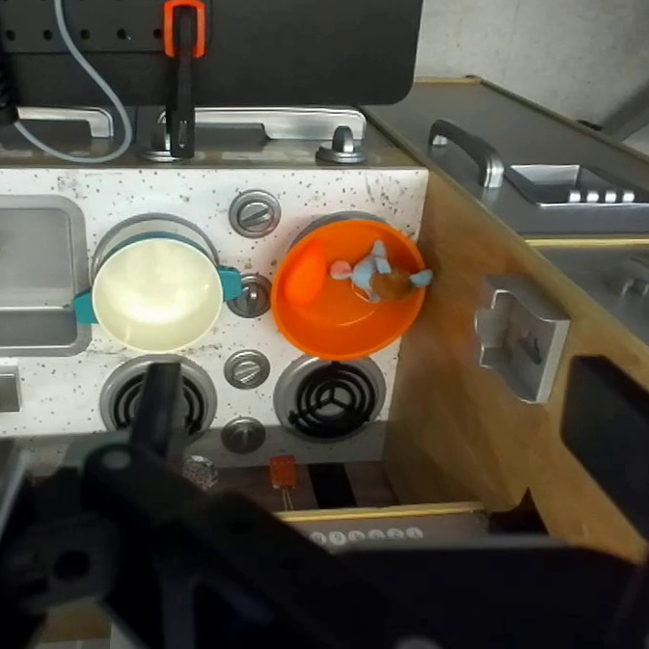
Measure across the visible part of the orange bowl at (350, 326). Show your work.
Actual size: about 14.2 cm
Edges: (348, 220), (348, 360)
Size in the image = 360 - 220 = 140 px
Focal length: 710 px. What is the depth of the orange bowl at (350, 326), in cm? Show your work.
Depth = focal length * actual size / size in the image = 710 * 14.2 / 140 = 72.0 cm
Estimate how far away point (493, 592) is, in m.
0.085
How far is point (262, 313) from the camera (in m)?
0.765
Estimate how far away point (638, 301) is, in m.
0.506
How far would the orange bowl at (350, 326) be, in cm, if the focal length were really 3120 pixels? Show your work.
Depth = focal length * actual size / size in the image = 3120 * 14.2 / 140 = 316.5 cm
